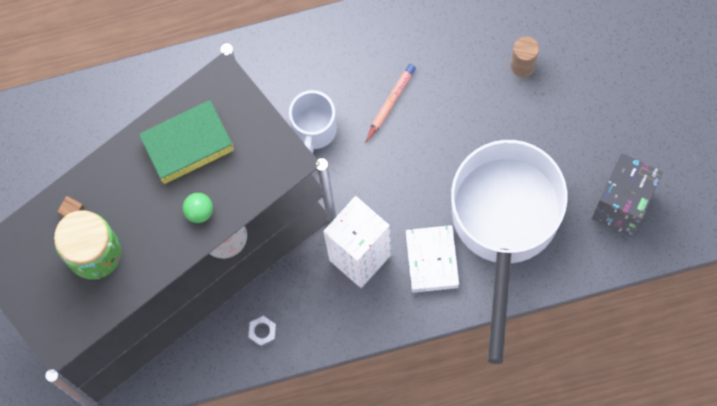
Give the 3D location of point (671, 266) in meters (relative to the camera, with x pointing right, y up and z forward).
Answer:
(0.473, -0.095, 2.866)

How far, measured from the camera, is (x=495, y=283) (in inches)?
108.98

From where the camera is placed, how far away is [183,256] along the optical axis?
2544 mm

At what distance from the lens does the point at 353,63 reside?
295.2 cm

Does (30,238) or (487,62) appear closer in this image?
(30,238)

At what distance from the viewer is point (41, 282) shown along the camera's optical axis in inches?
100.03

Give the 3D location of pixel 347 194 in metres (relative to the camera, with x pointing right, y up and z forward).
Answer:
(-0.016, 0.014, 2.906)

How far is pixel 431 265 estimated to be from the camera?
2.848 metres

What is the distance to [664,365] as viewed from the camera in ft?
12.164

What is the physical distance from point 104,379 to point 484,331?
3.568ft

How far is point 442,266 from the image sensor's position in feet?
9.342

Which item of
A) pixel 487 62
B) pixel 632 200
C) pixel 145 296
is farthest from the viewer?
pixel 487 62

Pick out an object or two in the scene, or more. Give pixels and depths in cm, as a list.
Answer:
- cube [69, 206]: 253.8 cm

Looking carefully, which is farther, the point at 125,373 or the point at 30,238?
the point at 125,373

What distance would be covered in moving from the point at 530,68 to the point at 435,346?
3.161 ft

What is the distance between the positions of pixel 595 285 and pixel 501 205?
0.187 metres

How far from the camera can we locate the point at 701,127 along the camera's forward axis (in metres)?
2.914

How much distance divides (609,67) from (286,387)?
3.614ft
